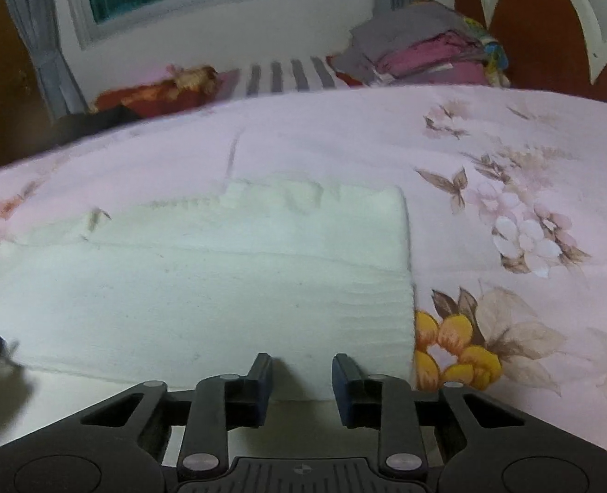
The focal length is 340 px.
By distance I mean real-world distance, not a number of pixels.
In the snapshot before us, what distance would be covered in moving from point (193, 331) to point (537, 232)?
0.836 ft

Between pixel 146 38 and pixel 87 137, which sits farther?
pixel 146 38

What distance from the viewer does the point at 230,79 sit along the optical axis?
4.796 ft

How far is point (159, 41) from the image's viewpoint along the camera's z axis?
1.463 metres

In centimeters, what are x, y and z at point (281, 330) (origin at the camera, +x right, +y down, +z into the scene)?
(-1.2, 4.4, 17.8)

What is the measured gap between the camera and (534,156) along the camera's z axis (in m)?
0.295

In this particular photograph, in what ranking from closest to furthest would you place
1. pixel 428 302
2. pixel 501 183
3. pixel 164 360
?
pixel 164 360
pixel 428 302
pixel 501 183

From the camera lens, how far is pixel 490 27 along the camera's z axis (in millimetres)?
1117

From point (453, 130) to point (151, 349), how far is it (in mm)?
352

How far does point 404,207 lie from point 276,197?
0.097 meters

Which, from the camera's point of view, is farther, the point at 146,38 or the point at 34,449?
the point at 146,38

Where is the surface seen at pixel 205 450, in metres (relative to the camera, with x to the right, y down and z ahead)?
(-0.019, 0.039, 0.057)

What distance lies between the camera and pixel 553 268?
19.8cm

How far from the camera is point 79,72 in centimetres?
144.5

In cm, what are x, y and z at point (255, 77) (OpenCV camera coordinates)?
(-21.4, -78.3, 143.7)

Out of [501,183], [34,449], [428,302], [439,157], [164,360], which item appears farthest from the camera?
[439,157]

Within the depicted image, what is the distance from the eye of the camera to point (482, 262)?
0.212 meters

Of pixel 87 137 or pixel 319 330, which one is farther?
pixel 87 137

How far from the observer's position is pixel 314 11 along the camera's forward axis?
1.464 metres

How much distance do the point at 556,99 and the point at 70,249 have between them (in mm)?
687

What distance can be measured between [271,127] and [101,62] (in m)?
1.769

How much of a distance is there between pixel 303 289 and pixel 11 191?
19.12 inches

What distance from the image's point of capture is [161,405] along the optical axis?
0.078 m
